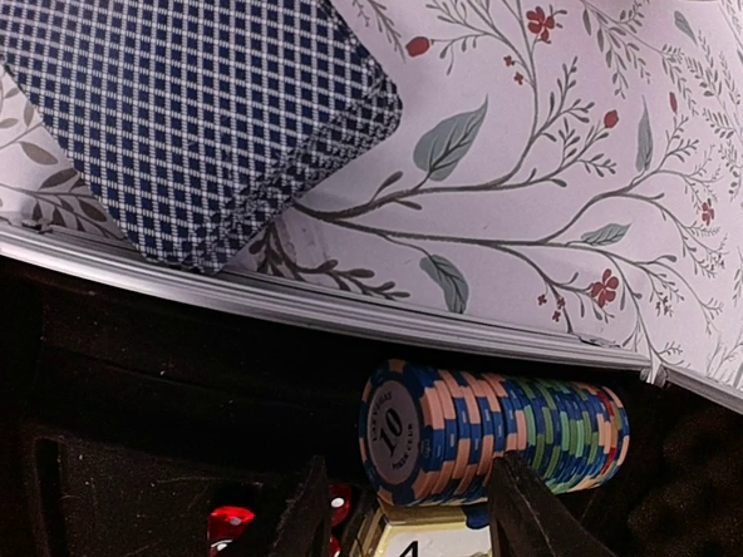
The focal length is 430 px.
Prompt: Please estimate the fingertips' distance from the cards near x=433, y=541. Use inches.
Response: 1.6

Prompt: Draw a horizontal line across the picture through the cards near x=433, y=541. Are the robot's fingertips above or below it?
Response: above

